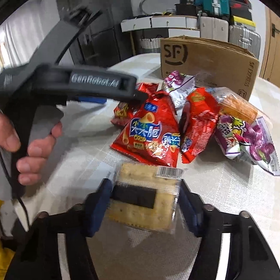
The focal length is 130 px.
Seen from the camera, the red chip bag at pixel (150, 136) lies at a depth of 15.7 cm.
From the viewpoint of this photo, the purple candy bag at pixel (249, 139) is 12.0 cm away.
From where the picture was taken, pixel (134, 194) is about 10.6 cm away.
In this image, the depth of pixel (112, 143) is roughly 18.7 cm.
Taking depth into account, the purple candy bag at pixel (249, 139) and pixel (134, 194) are 14.6 cm apart.
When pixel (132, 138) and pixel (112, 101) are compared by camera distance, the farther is pixel (112, 101).
